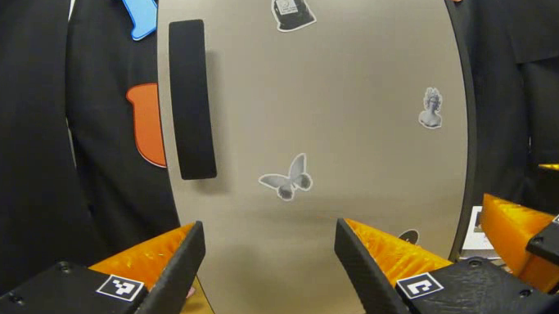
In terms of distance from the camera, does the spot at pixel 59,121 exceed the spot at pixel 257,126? yes
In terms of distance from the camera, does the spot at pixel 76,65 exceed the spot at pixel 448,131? yes
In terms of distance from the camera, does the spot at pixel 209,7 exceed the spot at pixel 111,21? no
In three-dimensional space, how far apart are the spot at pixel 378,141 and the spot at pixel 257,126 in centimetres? They're about 12.2 cm apart.
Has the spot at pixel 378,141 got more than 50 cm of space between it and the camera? no
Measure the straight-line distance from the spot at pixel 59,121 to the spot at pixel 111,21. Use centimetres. It comes to 41.7 cm.
